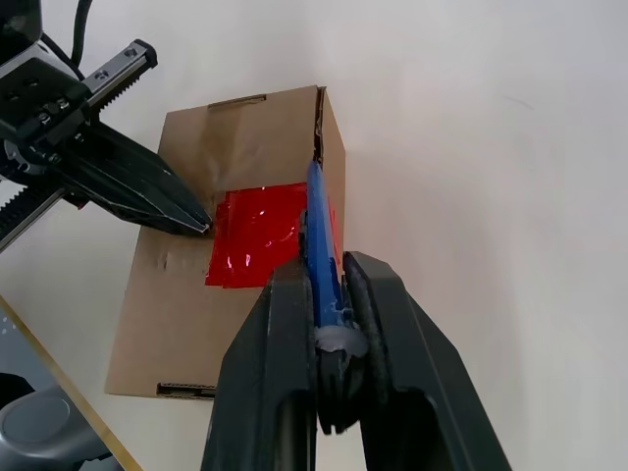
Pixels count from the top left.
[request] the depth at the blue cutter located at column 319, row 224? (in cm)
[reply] 9.6 cm.
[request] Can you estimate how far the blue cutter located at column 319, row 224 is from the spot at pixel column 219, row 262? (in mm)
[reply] 61 mm.
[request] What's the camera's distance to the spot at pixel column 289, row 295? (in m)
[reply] 0.071 m.
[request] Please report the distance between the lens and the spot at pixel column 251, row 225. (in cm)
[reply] 14.5 cm.
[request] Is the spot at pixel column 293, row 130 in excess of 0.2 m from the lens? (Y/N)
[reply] N.
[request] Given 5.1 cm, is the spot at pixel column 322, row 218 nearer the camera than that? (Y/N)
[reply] N.
